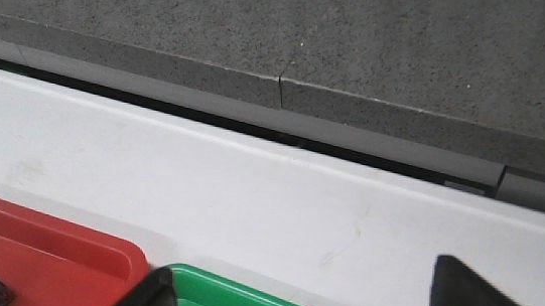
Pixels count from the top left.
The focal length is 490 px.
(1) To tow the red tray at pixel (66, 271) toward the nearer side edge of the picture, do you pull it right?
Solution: No.
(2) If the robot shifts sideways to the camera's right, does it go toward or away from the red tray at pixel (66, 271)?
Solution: Away from.
